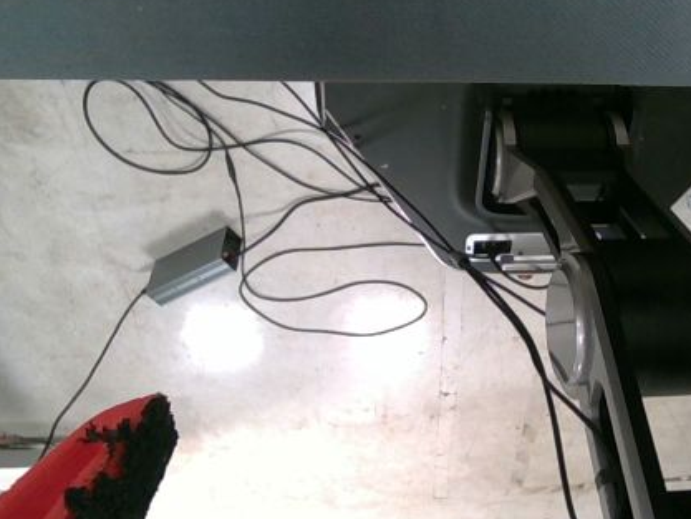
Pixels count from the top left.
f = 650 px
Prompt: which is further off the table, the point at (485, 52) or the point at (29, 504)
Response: The point at (29, 504).

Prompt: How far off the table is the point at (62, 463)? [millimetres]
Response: About 125 millimetres.

